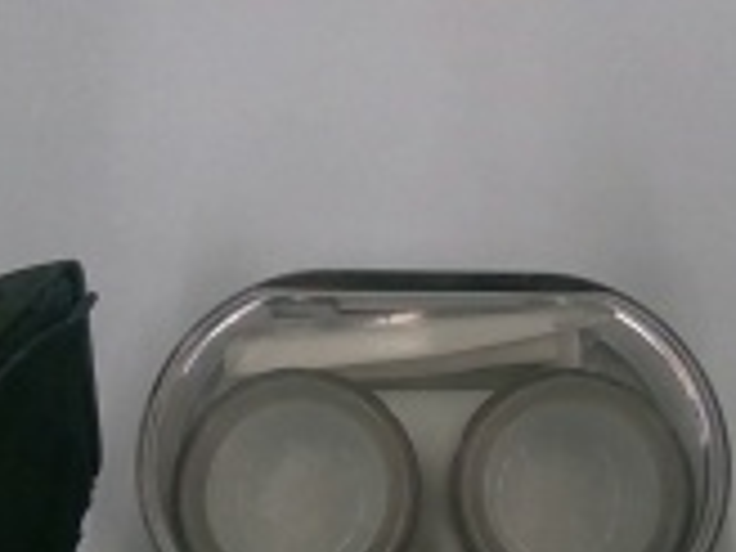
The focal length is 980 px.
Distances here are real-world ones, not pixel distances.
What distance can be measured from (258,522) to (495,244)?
0.050m

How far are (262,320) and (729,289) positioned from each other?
64mm

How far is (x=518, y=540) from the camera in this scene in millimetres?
104

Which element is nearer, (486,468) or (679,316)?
(486,468)

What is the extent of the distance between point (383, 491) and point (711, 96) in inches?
2.95

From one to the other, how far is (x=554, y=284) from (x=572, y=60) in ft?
0.142

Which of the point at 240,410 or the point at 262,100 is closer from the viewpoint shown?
the point at 240,410

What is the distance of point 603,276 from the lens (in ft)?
0.427

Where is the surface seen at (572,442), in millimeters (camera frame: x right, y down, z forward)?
(22, 18, 107)

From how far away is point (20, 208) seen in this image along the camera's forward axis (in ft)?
0.438

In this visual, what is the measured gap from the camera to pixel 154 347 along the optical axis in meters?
0.129

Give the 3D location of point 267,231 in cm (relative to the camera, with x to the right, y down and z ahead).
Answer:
(-1.3, -0.6, 13.2)

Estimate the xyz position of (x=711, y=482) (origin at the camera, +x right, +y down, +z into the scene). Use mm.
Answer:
(38, 23, 106)

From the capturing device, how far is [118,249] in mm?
132

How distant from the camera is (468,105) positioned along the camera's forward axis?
13.7cm

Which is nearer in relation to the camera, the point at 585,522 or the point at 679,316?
the point at 585,522

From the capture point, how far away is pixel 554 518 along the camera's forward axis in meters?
0.105

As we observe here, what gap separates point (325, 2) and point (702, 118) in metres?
0.057

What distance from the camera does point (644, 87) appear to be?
137 millimetres

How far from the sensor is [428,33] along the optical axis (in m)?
0.140
